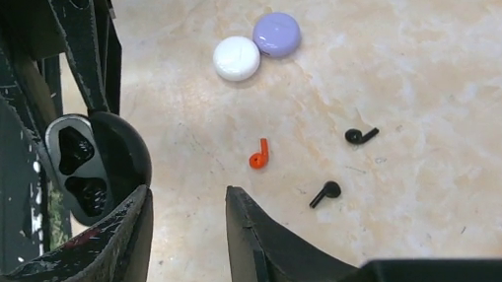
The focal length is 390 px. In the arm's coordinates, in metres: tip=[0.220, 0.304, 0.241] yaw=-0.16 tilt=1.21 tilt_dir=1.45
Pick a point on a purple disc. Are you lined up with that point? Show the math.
Purple disc: pixel (276, 30)
Going straight down, the gripper lands at: (219, 242)
Error right in the picture ≈ 0.063 m
Error up in the picture ≈ 0.212 m
Picture right, in the arm's axes = (cos(yaw), sin(yaw)) = (cos(-0.16), sin(-0.16)) = (0.987, -0.159)
Picture up, in the arm's axes = (-sin(yaw), cos(yaw)) = (0.159, 0.987)
Move = error right * picture right + error up * picture up = 0.063 * (0.987, -0.159) + 0.212 * (0.159, 0.987) = (0.096, 0.199) m
Target = tip + move = (0.220, 0.304) + (0.096, 0.199) = (0.316, 0.503) m
Length of the move = sqrt(0.096^2 + 0.199^2) = 0.221 m
Lined up (within 0.02 m)? 0.221 >= 0.02, so no
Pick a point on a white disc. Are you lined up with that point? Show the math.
White disc: pixel (237, 54)
Going straight down, the gripper lands at: (219, 242)
Error right in the picture ≈ 0.022 m
Error up in the picture ≈ 0.185 m
Picture right, in the arm's axes = (cos(yaw), sin(yaw)) = (cos(-0.16), sin(-0.16)) = (0.987, -0.159)
Picture up, in the arm's axes = (-sin(yaw), cos(yaw)) = (0.159, 0.987)
Move = error right * picture right + error up * picture up = 0.022 * (0.987, -0.159) + 0.185 * (0.159, 0.987) = (0.051, 0.179) m
Target = tip + move = (0.220, 0.304) + (0.051, 0.179) = (0.271, 0.483) m
Length of the move = sqrt(0.051^2 + 0.179^2) = 0.186 m
Lined up (within 0.02 m)? 0.186 >= 0.02, so no
